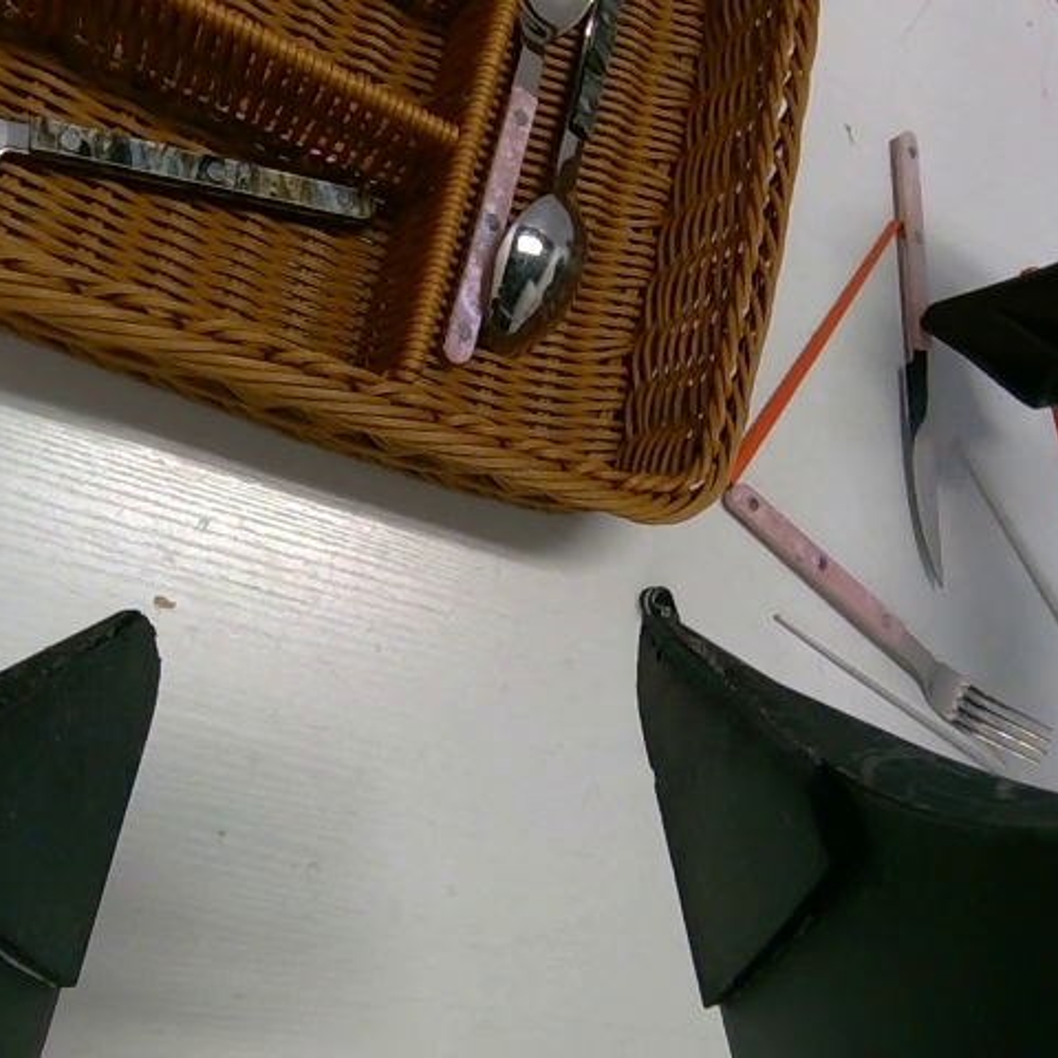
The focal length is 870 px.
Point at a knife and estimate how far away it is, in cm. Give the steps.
Position in the image: (918, 430)
Endpoints: (904, 133), (925, 571)
Size in the image = sqrt((925 - 904)^2 + (571 - 133)^2) = 439 px
True size: about 22.9 cm
Depth = focal length * true size / size in the image = 870 * 22.9 / 439 = 45.4 cm
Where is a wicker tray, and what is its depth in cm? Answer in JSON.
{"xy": [668, 380], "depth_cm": 33.7}
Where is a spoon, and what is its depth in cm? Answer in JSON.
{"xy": [541, 258], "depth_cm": 32.9}
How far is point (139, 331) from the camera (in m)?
0.23
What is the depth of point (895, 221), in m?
0.44
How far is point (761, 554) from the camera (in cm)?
38.9
